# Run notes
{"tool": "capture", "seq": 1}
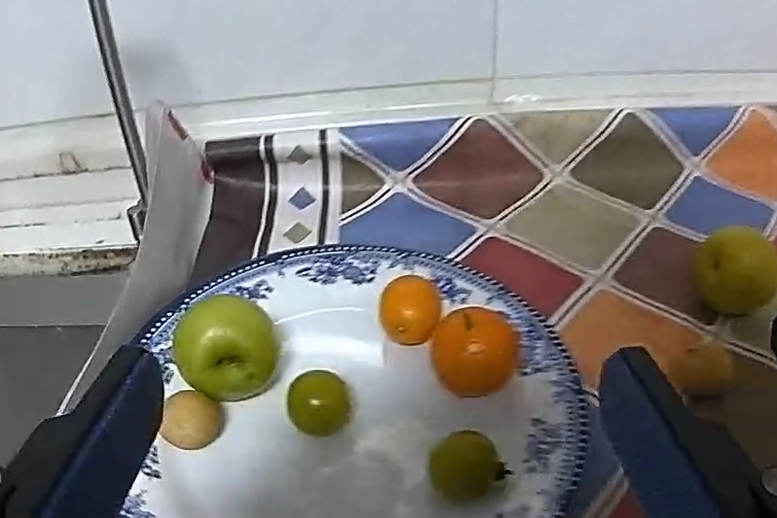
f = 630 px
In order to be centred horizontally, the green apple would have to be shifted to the right.
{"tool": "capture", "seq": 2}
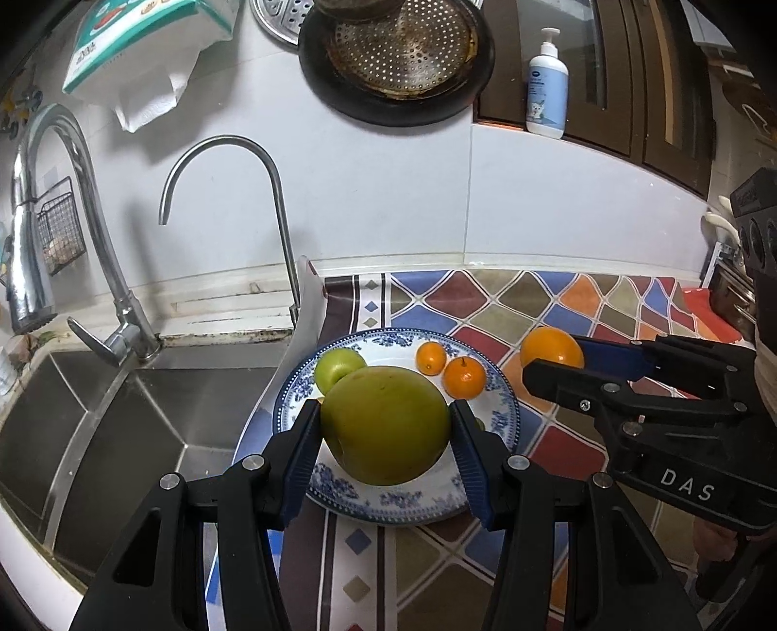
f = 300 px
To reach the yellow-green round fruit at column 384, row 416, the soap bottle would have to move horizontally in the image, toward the left.
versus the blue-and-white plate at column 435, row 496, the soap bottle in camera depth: farther
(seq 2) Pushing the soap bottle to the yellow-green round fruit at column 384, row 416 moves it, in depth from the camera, closer
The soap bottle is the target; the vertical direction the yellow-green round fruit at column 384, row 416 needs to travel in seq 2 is up.
